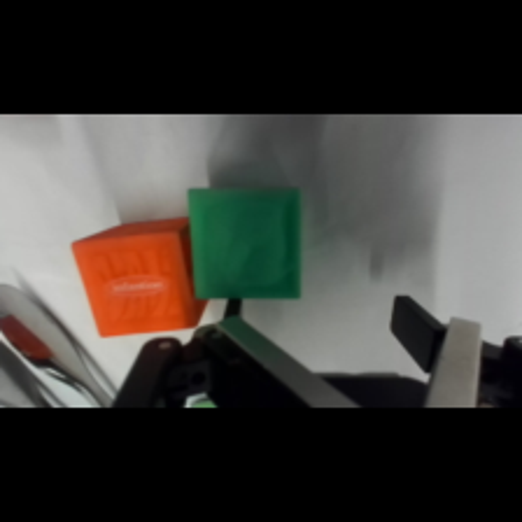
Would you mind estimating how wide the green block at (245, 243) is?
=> 5.0 centimetres
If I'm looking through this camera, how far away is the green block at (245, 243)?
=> 13.1 centimetres
